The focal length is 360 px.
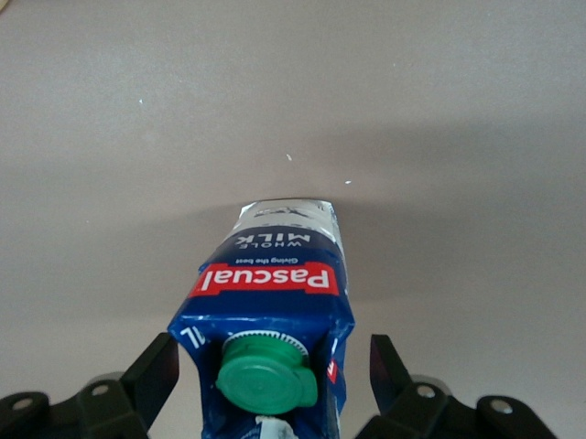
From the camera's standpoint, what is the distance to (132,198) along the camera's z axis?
0.985 feet

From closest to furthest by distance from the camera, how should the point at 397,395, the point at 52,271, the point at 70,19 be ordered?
the point at 397,395, the point at 70,19, the point at 52,271

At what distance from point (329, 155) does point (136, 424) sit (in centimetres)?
23.9

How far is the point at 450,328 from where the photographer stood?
33.8 cm

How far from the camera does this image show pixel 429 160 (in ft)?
0.95

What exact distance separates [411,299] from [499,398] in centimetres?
23.5

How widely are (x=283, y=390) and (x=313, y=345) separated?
0.72 inches

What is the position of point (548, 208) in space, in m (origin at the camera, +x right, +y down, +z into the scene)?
(0.217, -0.012, 0.303)

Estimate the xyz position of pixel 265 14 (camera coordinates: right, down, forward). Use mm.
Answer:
(-22, -154, 259)

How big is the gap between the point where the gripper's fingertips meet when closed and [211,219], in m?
0.17

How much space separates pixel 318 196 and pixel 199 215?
4.06 inches

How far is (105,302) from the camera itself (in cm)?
33.0

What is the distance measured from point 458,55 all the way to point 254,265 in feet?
0.77

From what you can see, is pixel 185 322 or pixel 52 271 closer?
pixel 185 322

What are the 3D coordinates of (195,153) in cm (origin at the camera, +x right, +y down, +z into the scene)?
(-8.2, -5.7, 28.9)

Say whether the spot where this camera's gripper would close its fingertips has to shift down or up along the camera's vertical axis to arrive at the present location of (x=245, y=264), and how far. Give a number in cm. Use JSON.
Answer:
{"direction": "up", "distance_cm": 4.5}

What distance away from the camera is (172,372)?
0.15m

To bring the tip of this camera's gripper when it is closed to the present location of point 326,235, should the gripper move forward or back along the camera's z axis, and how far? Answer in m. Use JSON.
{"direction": "forward", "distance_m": 0.029}

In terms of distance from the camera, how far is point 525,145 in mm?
287

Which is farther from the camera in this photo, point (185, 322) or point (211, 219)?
point (211, 219)

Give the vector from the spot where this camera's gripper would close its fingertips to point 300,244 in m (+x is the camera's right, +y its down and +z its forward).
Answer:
(0.013, -0.052, 0.002)

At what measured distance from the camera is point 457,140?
0.938ft

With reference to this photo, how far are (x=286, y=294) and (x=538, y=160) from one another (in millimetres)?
271

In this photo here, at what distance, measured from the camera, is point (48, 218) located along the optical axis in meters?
0.30

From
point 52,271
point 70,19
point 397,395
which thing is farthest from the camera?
point 52,271

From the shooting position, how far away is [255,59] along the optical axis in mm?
268

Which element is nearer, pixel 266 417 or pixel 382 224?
pixel 266 417
